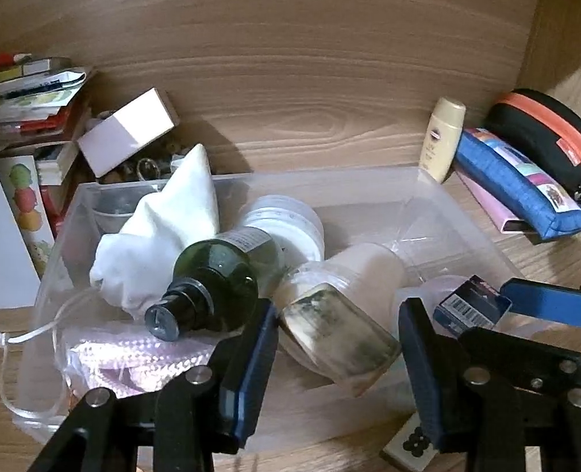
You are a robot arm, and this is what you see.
Question: Ranking the surface at (225, 264) and the surface at (370, 288) by distance from the camera, which comes out farther?
Answer: the surface at (370, 288)

Question: Tell me the distance from the viewpoint to the surface at (78, 204).
Answer: 19.2cm

Question: How much larger is the depth of the surface at (560, 277) than that of the surface at (61, 57)?
Answer: 4.5cm

Question: How far back from the lens is the surface at (539, 1)?
Answer: 29.7cm

